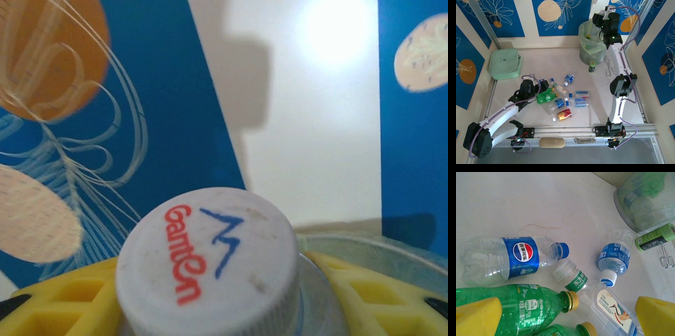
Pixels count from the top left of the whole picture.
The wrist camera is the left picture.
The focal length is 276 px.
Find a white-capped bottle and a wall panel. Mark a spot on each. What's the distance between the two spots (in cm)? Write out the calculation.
White-capped bottle: at (210, 269), depth ≈ 6.0 cm
Wall panel: at (336, 49), depth ≈ 19.9 cm
Offset in the image plane ≈ 13.8 cm
Depth offset = 19.9 - 6.0 = 13.9 cm
Total distance = √(offset in the image plane² + depth offset²) = √(13.8² + 13.9²) = 19.6 cm
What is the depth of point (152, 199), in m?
0.300
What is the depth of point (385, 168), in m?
0.242
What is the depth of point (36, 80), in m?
0.246
